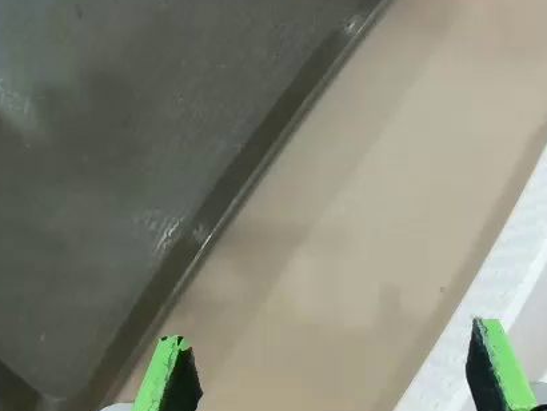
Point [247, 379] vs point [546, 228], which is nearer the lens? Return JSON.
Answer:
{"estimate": "point [546, 228]"}
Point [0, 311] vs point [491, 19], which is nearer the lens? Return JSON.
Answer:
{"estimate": "point [0, 311]"}
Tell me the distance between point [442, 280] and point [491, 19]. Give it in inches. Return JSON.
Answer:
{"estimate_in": 6.7}
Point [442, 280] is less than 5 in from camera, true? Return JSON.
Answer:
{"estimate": false}
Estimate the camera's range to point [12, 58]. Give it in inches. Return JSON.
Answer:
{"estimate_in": 10.0}
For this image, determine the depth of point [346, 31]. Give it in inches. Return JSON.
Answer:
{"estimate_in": 10.2}
